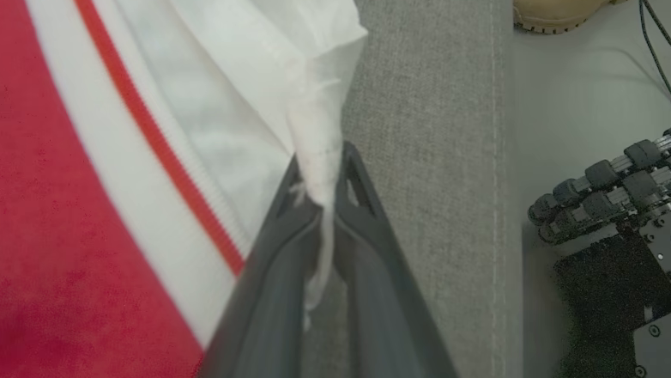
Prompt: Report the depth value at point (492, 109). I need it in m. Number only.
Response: 0.158

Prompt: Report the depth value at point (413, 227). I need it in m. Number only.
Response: 0.130

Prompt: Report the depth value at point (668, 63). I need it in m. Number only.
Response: 0.645

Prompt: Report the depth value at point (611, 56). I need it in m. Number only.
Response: 0.626

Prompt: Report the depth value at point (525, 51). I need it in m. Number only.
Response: 0.605

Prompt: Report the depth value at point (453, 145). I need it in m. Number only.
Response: 0.146

